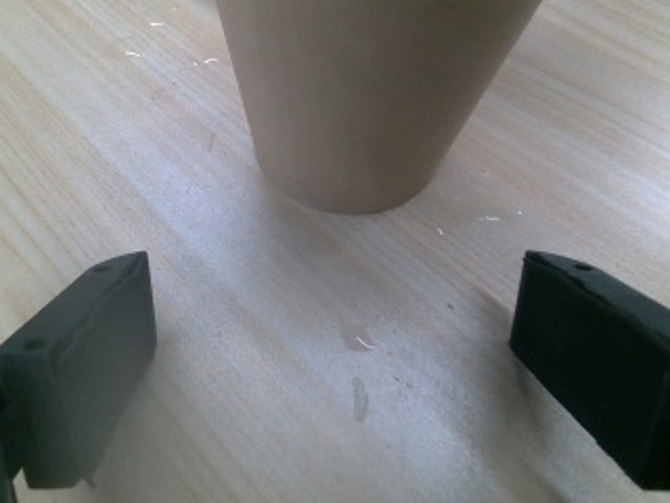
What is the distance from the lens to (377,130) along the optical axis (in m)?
0.090

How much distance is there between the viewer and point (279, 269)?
0.363 feet

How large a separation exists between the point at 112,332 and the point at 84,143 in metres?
0.083

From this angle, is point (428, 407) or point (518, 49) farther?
point (518, 49)

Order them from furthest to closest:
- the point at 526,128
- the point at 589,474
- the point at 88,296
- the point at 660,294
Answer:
the point at 526,128
the point at 660,294
the point at 589,474
the point at 88,296

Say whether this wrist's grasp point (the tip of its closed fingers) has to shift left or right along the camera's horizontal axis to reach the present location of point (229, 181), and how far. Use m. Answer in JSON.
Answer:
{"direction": "left", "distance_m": 0.027}

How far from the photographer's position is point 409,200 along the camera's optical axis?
0.123 metres

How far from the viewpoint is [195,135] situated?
0.129 m

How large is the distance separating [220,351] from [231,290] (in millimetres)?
15

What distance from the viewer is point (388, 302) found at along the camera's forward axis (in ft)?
0.357

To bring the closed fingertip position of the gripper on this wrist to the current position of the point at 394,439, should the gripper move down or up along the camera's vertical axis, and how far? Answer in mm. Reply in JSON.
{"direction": "down", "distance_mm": 32}

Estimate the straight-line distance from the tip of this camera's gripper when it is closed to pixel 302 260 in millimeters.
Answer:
8

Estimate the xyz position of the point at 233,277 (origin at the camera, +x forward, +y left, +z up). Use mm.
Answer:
(109, 25, -6)

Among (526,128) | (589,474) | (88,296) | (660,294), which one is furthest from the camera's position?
(526,128)

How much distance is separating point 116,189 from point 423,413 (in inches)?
3.75

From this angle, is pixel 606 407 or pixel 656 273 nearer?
pixel 606 407

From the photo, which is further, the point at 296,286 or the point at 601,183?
the point at 601,183

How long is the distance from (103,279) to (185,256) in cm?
4.2

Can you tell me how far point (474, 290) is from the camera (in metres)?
0.112

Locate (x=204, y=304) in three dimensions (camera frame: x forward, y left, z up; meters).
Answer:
(0.105, 0.031, -0.013)

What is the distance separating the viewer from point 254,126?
4.26 inches

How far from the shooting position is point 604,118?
0.142m

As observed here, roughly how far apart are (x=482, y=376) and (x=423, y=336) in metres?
0.015

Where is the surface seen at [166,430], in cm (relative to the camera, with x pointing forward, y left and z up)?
(9.1, 3.5, -3.7)

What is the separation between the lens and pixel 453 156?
131mm

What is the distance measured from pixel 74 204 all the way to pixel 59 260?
0.017m

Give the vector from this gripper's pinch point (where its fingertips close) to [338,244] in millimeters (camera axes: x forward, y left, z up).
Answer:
(3, -2, 8)
